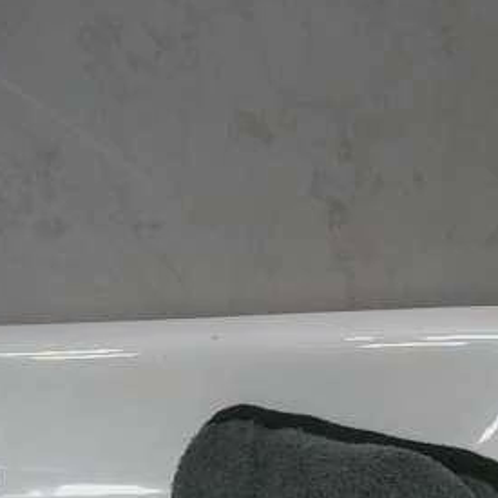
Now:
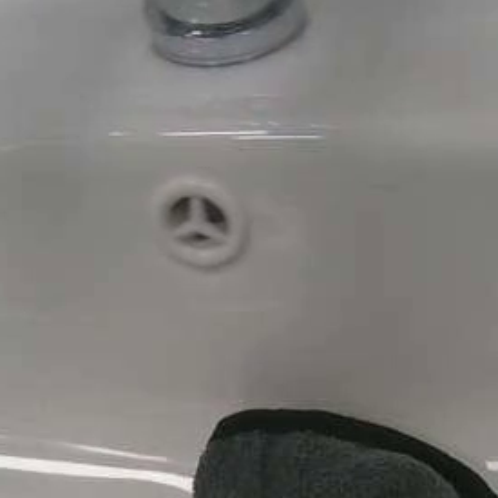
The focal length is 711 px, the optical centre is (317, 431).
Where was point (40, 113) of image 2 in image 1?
out of view
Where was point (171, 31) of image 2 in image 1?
out of view
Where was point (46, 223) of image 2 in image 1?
out of view
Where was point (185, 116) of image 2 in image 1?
out of view
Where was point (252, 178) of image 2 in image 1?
out of view
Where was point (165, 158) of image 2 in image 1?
out of view
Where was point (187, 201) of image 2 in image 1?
out of view
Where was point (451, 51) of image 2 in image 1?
out of view
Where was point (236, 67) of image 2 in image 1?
out of view
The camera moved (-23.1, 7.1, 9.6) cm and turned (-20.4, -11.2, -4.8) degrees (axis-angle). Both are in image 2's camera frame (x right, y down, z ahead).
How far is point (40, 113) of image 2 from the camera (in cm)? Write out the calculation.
Same point in image 1: out of view, so can't triangulate
Depth by eye ≈ 20.6 cm
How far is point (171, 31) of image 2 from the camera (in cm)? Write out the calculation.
Same point in image 1: out of view, so can't triangulate
Depth by eye ≈ 20.6 cm
